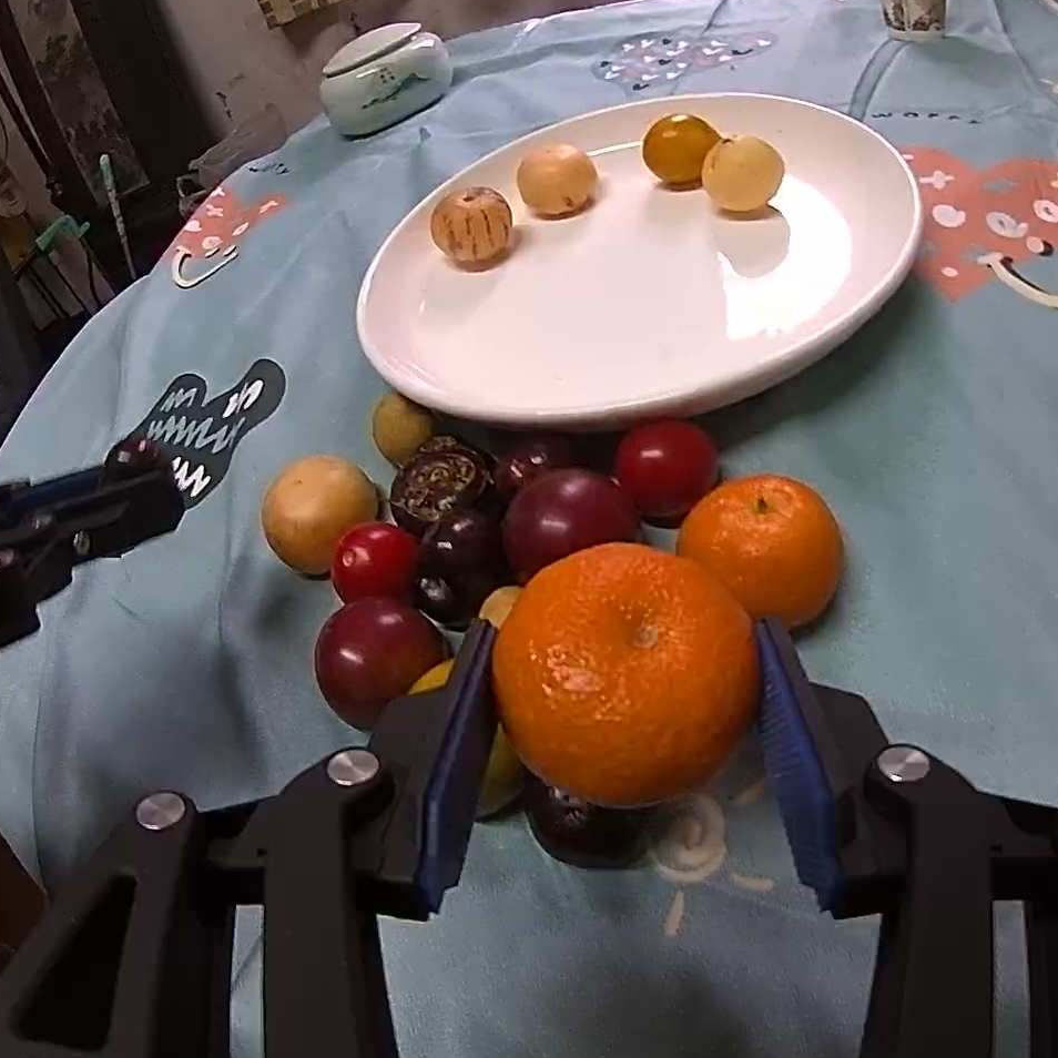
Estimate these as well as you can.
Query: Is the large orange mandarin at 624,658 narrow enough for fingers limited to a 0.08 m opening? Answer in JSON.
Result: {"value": true}
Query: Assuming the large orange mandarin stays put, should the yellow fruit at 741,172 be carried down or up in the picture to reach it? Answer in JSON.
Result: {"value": "down"}
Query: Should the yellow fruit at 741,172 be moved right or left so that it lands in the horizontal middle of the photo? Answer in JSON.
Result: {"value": "left"}
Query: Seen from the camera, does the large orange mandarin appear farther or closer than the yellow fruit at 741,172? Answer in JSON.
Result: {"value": "closer"}
